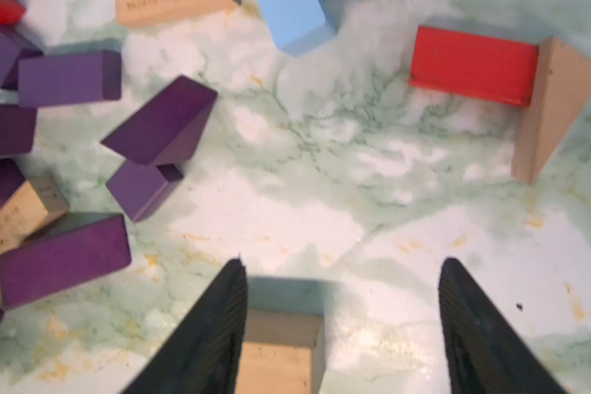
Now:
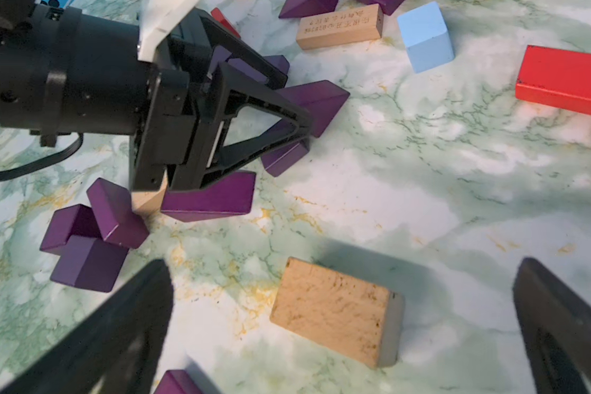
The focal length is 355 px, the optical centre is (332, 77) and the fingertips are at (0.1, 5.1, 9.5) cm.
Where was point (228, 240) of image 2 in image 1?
[115, 298]
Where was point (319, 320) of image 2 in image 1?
[246, 393]
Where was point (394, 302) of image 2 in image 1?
[316, 341]
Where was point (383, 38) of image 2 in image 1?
[243, 6]
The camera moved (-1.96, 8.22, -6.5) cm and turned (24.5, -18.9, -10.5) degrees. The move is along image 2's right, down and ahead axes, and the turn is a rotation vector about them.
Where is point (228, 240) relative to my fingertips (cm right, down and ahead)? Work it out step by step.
Same point in image 1: (115, 298)
Lens distortion: small
Without the rotation = (115, 298) rotated by (-24.5, 18.9, 10.5) degrees = (143, 469)
Parallax in y = 469 − 240 = 229 px
Pixels from centre = 469 − 77 = 392 px
Depth = (focal length × move down − pixels from centre × move ahead) ÷ parallax = (355 × 8.22 − 392 × (-6.5)) ÷ 229 = (2918.1 − (-2548)) ÷ 229 = 5466.1 ÷ 229 = 23.9 cm
Right of the camera ≈ -7.1 cm
Down from the camera ≈ 10.3 cm
From the fingertips = (right, down, depth) − fingertips = (-7.1, 10.3, 23.9) − (0.1, 5.1, 9.5) = (-7.2, 5.2, 14.4) cm
Would closing now pinch that exact spot? no
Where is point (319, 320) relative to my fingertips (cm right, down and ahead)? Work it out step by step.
Same point in image 1: (246, 393)
Lens distortion: small
Without the rotation = (246, 393) rotated by (-24.5, 18.9, 10.5) degrees = (235, 780)
Parallax in y = 780 − 320 = 460 px
Pixels from centre = 780 − 77 = 703 px
Depth = (focal length × move down − pixels from centre × move ahead) ÷ parallax = (355 × 8.22 − 703 × (-6.5)) ÷ 460 = (2918.1 − (-4569.5)) ÷ 460 = 7487.6 ÷ 460 = 16.3 cm
Right of the camera ≈ -0.6 cm
Down from the camera ≈ 10.5 cm
From the fingertips = (right, down, depth) − fingertips = (-0.6, 10.5, 16.3) − (0.1, 5.1, 9.5) = (-0.7, 5.4, 6.8) cm
Would closing now pinch that exact spot? no
